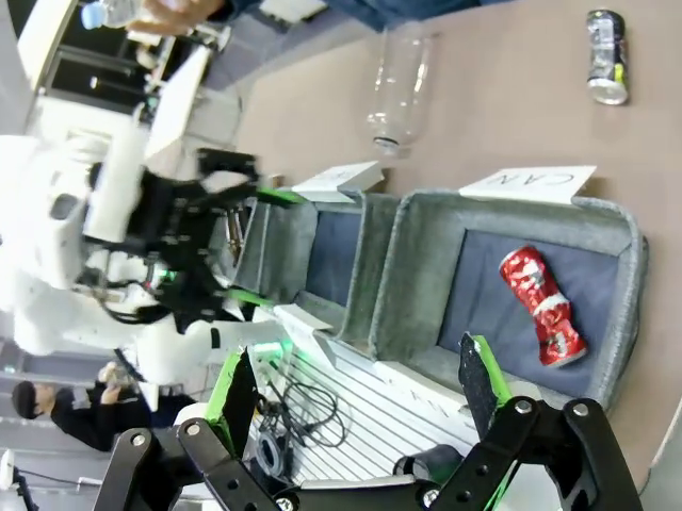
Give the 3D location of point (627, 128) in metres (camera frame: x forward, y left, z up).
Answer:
(0.335, -0.322, 0.153)

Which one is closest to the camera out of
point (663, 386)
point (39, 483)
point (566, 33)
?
point (663, 386)

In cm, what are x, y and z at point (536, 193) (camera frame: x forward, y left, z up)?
(33.0, -18.3, 6.6)

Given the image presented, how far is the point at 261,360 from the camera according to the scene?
102.8 cm

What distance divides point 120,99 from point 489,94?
212.60 inches

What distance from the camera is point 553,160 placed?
41.0cm

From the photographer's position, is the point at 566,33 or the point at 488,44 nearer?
the point at 566,33

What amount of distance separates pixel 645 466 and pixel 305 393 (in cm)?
78.2

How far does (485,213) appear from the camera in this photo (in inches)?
17.95

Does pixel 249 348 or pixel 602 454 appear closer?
pixel 602 454

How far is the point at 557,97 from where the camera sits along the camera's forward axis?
1.328 ft

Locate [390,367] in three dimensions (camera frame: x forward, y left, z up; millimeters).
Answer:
(440, -57, -122)

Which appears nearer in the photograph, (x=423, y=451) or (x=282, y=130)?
(x=423, y=451)

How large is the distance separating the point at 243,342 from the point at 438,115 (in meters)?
0.753

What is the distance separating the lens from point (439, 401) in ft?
1.239

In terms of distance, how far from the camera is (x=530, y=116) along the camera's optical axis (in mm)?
436

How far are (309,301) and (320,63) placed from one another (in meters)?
0.568

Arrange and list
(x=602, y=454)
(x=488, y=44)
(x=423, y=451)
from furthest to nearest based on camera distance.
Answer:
(x=423, y=451), (x=488, y=44), (x=602, y=454)

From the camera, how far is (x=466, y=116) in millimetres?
516

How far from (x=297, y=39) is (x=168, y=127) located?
1377 millimetres

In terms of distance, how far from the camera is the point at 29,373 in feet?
12.183

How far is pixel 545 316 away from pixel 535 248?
7.6 centimetres

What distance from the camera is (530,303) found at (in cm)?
37.5
